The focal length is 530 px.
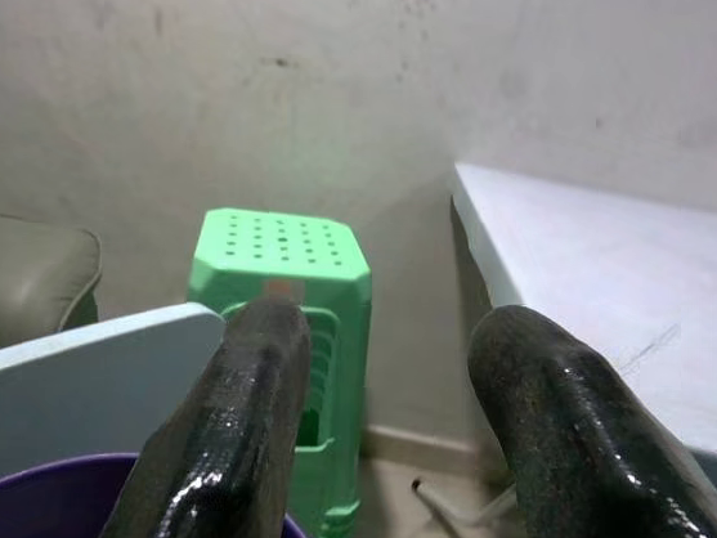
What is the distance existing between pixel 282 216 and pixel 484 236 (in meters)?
0.438

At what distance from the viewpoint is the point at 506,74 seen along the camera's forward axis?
0.929m

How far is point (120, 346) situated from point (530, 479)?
44.9 cm

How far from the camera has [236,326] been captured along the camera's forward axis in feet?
0.268

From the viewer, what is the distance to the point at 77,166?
1.046 m

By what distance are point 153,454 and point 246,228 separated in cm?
83.5

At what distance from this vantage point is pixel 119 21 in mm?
941

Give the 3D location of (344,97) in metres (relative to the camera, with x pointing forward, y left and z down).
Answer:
(0.960, 0.025, -0.313)

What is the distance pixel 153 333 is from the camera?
0.476 meters

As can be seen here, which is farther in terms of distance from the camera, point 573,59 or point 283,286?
point 573,59

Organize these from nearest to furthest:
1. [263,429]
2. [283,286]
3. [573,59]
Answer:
1. [263,429]
2. [283,286]
3. [573,59]

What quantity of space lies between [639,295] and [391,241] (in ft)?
1.957

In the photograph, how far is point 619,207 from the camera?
2.831 feet

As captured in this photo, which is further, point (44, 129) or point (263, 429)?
point (44, 129)

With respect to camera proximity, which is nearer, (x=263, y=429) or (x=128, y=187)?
(x=263, y=429)

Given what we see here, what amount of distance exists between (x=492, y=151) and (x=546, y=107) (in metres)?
0.118

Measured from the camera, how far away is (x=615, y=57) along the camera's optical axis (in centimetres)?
90.8

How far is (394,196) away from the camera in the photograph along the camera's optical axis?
1018mm

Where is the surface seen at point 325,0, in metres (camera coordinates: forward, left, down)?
(0.909, 0.057, -0.463)

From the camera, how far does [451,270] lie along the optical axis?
1.065m

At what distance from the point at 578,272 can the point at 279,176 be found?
0.647m

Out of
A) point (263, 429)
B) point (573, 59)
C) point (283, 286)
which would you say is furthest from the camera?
point (573, 59)

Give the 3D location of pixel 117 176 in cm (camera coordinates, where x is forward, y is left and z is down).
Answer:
(104.8, 48.2, -18.5)
